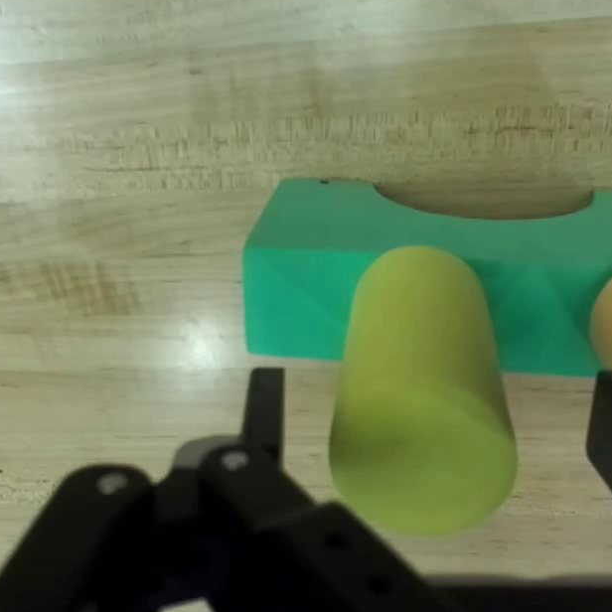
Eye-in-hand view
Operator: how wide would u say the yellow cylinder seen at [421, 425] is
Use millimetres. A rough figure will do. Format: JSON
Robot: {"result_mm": 35}
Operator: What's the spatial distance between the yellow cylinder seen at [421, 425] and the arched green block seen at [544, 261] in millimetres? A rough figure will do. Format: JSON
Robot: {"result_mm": 80}
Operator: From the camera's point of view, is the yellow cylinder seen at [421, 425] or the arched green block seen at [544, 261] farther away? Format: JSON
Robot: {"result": "arched green block"}
